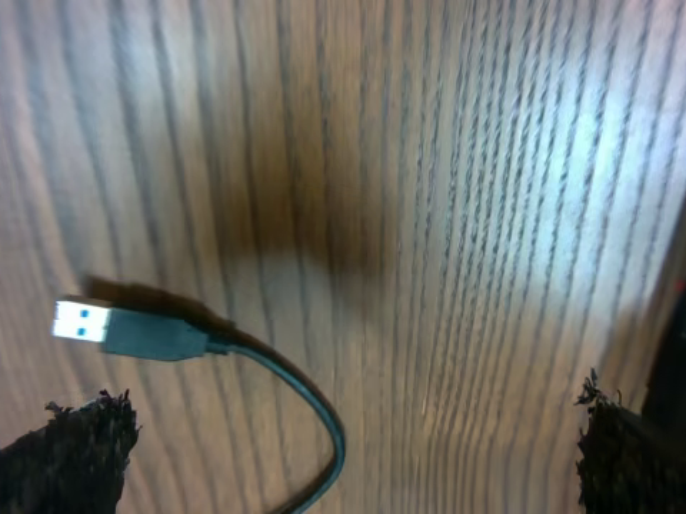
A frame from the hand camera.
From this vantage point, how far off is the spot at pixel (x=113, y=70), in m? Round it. From the viewpoint of this photo, the spot at pixel (x=113, y=70) is 0.12 meters away.
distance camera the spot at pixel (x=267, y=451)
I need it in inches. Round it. The range from the camera to the spot at pixel (x=267, y=451) is 7 inches.
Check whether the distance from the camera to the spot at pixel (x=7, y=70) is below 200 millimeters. yes
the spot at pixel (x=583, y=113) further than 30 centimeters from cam no
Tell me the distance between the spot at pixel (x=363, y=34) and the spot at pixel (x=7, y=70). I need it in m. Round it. Measured point to point, the spot at pixel (x=363, y=34) and the spot at pixel (x=7, y=70) are 0.09 meters apart.
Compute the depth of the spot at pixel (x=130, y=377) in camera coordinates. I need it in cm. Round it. From where the picture was taken, the spot at pixel (x=130, y=377) is about 15 centimeters away.
